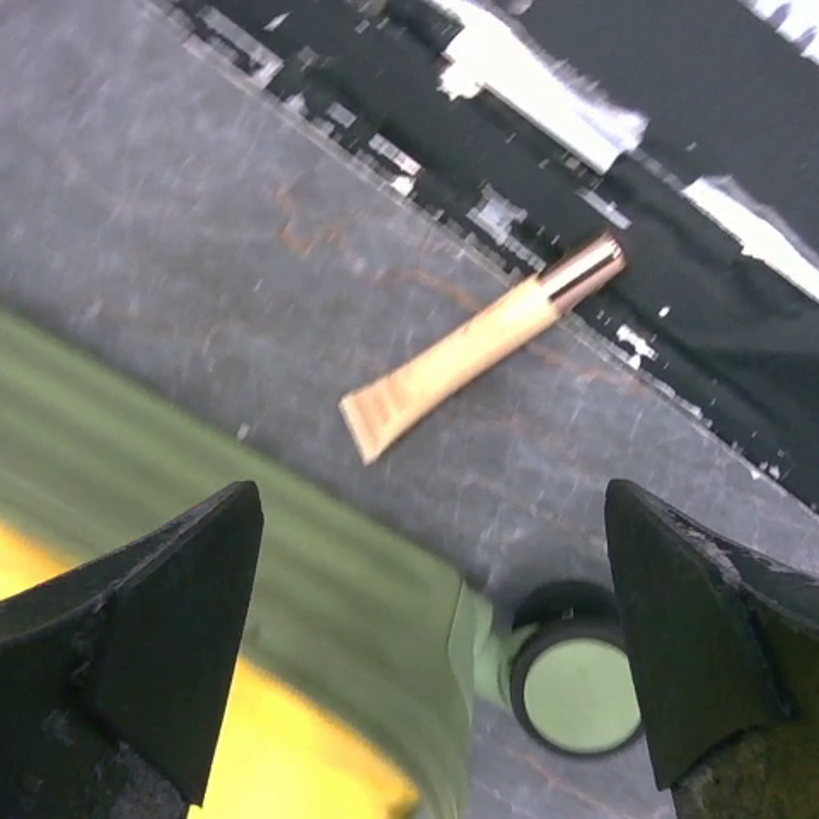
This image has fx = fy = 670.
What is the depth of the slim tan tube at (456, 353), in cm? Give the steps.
Actual size ≈ 12.7 cm
Opposite edges: (352, 434), (611, 236)
Size in the image = √((611 - 352)² + (434 - 236)²) = 326 px
Depth = focal length · actual size / size in the image = 670 · 12.7 / 326 = 26.1 cm
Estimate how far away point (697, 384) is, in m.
0.25
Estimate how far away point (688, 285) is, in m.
0.24
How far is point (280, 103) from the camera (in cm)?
24.9
